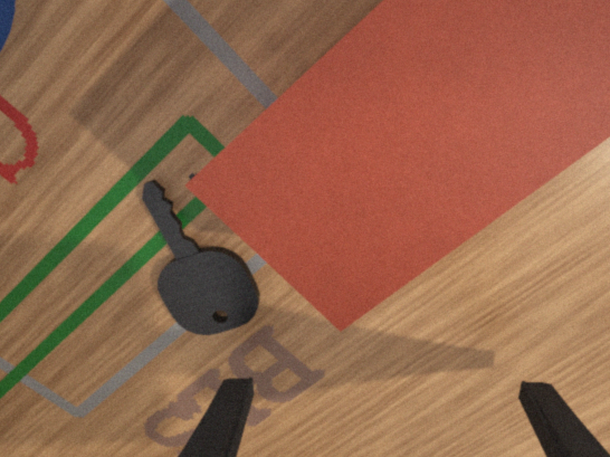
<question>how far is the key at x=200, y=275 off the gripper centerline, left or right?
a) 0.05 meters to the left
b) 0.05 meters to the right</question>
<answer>a)</answer>
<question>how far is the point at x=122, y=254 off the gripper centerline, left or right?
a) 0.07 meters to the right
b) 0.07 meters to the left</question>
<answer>b)</answer>
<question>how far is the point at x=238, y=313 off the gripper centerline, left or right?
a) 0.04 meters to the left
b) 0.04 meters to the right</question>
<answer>a)</answer>
